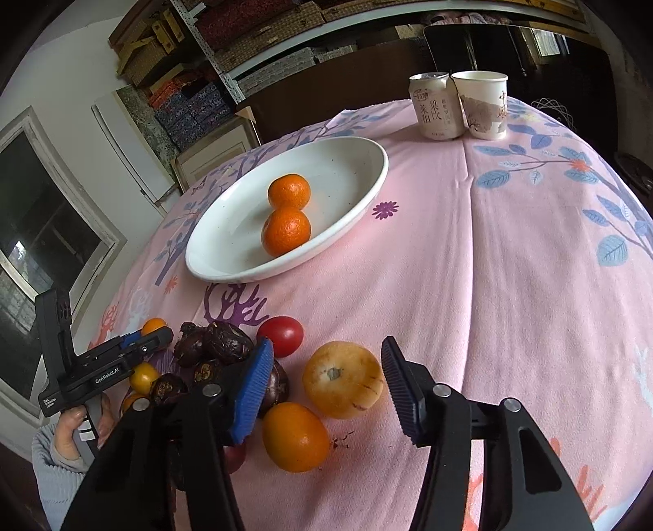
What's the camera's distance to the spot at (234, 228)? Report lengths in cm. Roughly 31.4 cm from the viewpoint.
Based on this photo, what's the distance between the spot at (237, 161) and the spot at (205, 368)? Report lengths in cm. 53.7 cm
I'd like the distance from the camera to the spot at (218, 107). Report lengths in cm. That's 105.6 cm.
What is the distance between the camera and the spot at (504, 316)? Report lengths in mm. It's roughly 121 mm from the lens.
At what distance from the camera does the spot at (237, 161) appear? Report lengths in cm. About 54.4 cm.
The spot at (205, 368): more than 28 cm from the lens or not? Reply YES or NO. NO.
